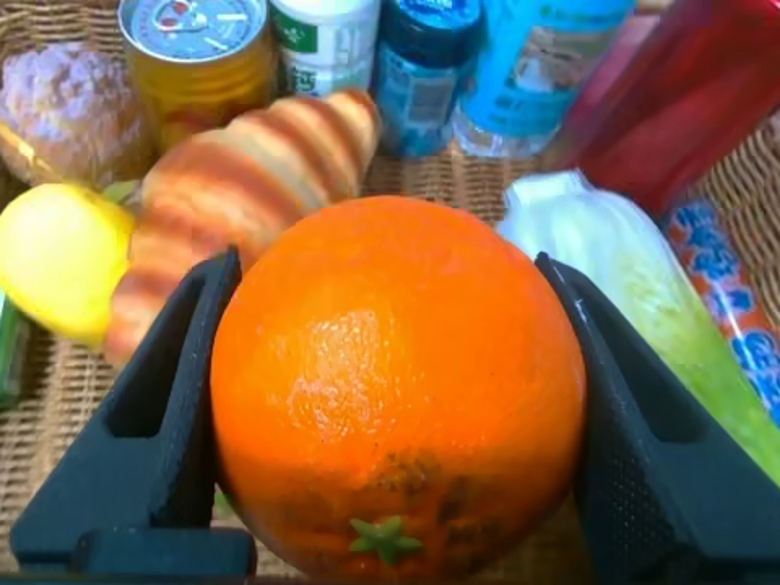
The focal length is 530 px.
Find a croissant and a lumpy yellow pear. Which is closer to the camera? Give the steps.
Croissant: pixel (255, 173), depth ≈ 18.2 cm
Lumpy yellow pear: pixel (60, 236), depth ≈ 20.5 cm
Compare the depths: 18.2 < 20.5
Answer: croissant
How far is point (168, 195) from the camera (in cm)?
18.3
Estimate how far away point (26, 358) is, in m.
0.243
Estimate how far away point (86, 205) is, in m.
0.211
